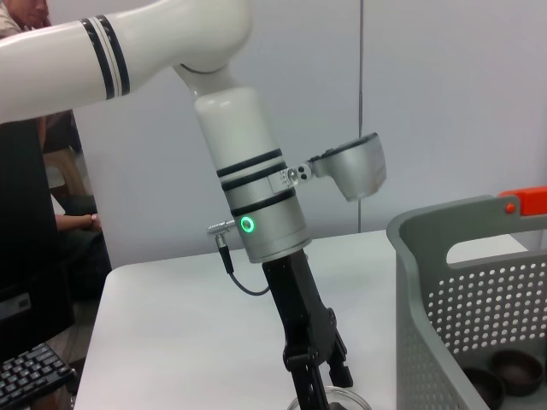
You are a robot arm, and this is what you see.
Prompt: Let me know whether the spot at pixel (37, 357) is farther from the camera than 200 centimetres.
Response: No.

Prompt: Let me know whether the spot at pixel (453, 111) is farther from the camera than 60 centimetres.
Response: Yes.

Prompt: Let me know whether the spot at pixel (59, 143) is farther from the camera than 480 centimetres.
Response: No.

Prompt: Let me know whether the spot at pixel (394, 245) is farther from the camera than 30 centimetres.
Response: Yes.

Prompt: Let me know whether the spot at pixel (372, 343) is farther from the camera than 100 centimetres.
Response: No.

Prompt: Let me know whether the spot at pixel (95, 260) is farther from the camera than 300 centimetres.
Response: No.

